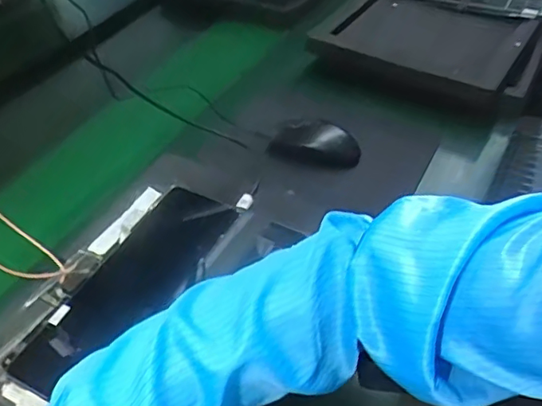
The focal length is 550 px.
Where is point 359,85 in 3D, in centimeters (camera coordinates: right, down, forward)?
(12.2, -16.3, 75.8)

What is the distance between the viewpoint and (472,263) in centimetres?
31.2

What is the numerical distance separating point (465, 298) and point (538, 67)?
30.17 inches

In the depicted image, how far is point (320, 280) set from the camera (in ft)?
1.157

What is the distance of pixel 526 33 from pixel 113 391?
82.2 cm

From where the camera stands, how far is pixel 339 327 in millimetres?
363

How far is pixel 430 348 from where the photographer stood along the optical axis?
31.9cm

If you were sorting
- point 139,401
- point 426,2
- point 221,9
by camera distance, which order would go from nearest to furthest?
point 139,401
point 426,2
point 221,9

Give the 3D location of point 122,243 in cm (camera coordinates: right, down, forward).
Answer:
(-15.2, 4.1, 55.9)

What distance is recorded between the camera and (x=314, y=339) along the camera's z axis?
0.354 metres

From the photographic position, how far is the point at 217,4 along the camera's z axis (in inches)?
41.42

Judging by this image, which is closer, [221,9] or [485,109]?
[485,109]

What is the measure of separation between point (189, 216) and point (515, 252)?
358 millimetres

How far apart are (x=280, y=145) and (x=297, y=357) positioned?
1.233ft

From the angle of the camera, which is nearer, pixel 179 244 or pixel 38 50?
pixel 179 244

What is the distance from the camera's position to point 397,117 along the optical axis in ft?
2.469

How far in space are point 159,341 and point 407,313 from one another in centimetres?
15.3

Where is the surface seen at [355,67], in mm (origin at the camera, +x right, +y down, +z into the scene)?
(121, -195, 783)

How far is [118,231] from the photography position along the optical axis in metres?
0.582

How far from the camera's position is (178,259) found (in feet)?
1.861

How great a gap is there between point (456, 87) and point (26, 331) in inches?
22.49

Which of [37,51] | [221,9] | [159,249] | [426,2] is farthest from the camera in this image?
[37,51]

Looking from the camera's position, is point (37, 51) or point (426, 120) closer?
point (426, 120)
